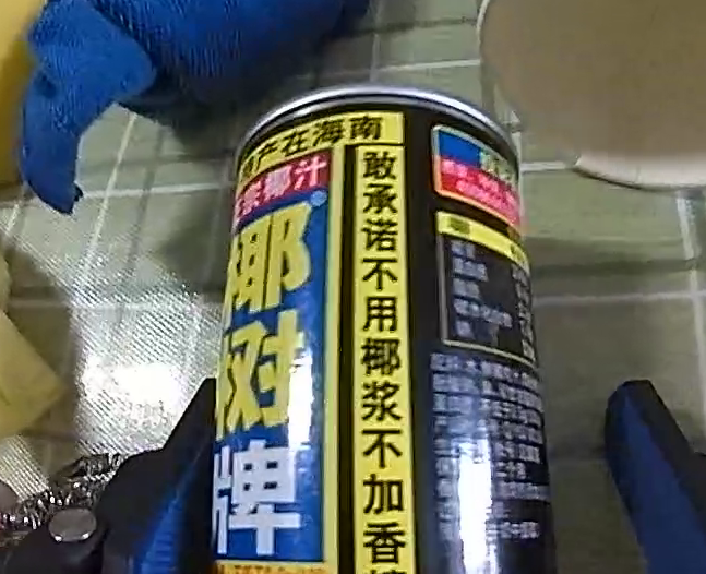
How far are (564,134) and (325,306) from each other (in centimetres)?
7.7

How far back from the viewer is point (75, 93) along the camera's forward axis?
4.74 inches

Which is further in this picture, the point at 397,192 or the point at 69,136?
the point at 69,136

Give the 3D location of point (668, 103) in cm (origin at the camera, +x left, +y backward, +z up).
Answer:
(-6.1, -11.6, 3.5)

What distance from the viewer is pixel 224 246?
0.158 meters

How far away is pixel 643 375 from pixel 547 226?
0.126 ft

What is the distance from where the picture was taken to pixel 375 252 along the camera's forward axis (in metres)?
0.088

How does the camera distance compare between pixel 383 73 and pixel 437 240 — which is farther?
pixel 383 73

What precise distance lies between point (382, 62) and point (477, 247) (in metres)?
0.096

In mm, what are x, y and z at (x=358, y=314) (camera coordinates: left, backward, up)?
(-1, -85, -4)

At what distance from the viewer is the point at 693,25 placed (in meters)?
0.099

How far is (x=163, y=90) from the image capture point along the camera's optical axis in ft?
0.480

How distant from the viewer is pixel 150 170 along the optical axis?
0.573ft

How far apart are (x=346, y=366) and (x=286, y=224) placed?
0.076ft

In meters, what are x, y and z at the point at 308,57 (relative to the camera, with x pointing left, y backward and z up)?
(0.013, -0.175, 0.062)

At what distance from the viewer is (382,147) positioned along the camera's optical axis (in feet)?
0.309

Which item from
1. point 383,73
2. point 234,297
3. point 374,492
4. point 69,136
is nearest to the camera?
point 374,492

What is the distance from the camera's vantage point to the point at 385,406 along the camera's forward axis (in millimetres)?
80

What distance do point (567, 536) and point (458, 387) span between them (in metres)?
0.052

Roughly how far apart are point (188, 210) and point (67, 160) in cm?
4.4

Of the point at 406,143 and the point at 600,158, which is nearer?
the point at 406,143

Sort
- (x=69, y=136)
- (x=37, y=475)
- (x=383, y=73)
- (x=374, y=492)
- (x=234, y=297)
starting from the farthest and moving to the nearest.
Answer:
1. (x=383, y=73)
2. (x=37, y=475)
3. (x=69, y=136)
4. (x=234, y=297)
5. (x=374, y=492)

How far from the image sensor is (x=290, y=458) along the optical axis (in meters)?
0.080
